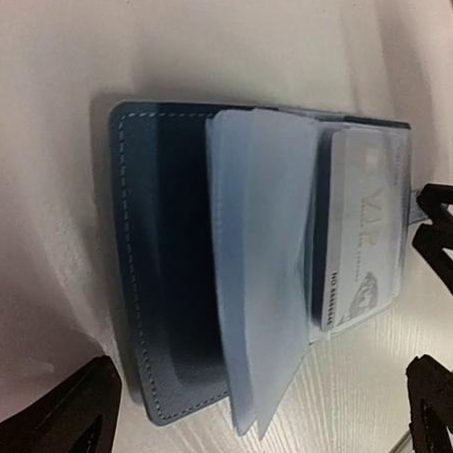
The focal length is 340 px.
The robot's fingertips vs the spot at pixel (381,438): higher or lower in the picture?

higher

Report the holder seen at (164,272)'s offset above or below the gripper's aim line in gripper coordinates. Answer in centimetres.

up: 3.0 cm

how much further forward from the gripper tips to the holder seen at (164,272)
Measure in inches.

0.6 in

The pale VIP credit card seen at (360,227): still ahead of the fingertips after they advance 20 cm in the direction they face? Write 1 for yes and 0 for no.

0

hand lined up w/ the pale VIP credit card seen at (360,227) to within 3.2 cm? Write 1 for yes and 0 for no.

0

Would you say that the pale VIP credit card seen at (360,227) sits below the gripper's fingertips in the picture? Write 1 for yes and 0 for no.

0

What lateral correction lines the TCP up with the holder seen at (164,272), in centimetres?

left: 2.8 cm

